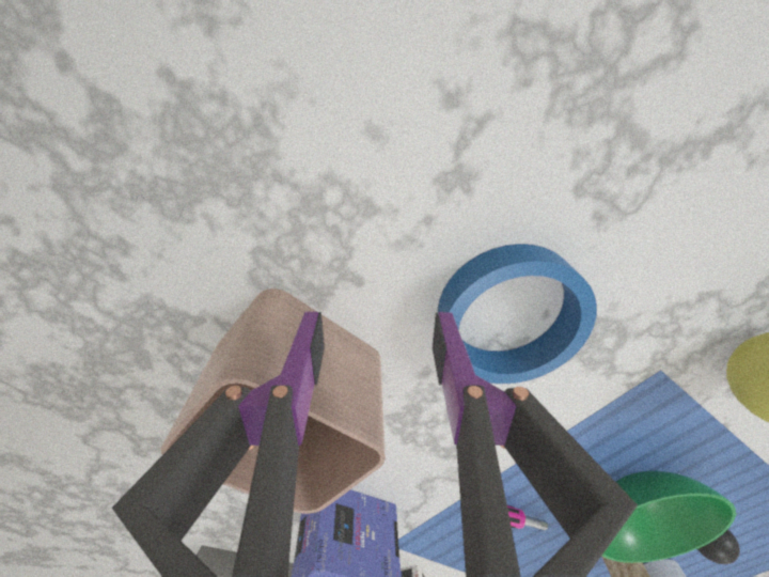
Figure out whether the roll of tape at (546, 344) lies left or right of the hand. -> right
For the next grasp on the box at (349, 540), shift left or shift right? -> left
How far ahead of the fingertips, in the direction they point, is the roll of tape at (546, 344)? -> 6.1 cm
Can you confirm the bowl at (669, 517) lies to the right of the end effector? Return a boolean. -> true
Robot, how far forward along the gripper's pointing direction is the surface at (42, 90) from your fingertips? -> 6.5 cm
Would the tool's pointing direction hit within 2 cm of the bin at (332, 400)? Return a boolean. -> false
